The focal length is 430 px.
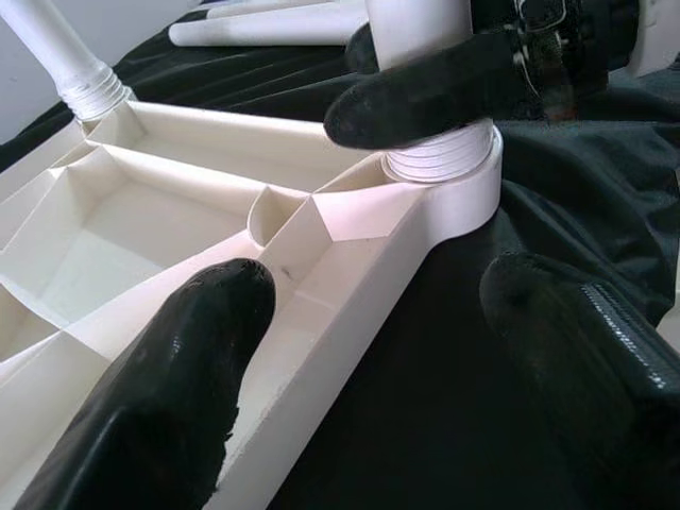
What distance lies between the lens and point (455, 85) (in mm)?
141

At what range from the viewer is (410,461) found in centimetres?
16.8

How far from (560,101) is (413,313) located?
110 mm

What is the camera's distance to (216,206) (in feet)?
0.937

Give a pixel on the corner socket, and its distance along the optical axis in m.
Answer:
(452, 187), 0.196 m

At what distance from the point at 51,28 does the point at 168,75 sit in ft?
0.531

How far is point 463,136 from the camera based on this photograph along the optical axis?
0.185 meters

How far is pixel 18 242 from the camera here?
28.0 cm

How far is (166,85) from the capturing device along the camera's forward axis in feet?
1.553

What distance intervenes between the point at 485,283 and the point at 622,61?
0.089 meters

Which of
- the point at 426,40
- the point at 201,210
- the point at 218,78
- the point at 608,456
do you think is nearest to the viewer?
the point at 608,456

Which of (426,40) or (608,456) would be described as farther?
(426,40)

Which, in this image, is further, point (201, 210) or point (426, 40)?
point (201, 210)

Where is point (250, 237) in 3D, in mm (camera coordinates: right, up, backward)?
(-45, 8, -209)

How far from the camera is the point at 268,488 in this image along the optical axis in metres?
0.164

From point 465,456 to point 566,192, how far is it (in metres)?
0.148

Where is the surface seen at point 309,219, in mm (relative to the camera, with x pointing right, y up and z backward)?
(-17, 18, -218)

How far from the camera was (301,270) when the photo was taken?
222mm
